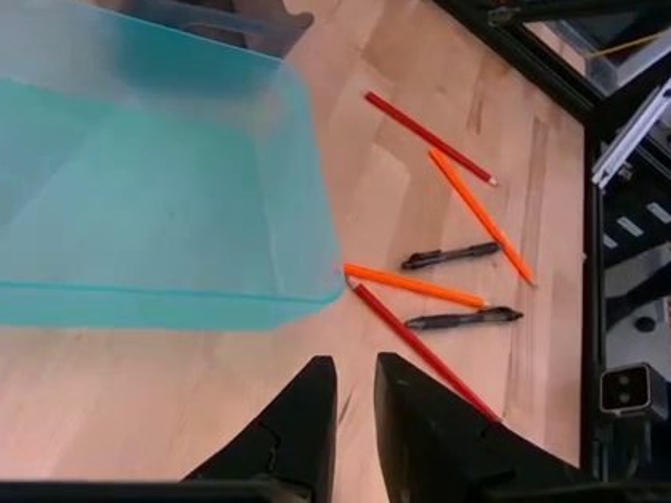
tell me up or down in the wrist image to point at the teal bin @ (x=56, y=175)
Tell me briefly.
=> Up.
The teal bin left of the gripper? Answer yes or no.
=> yes
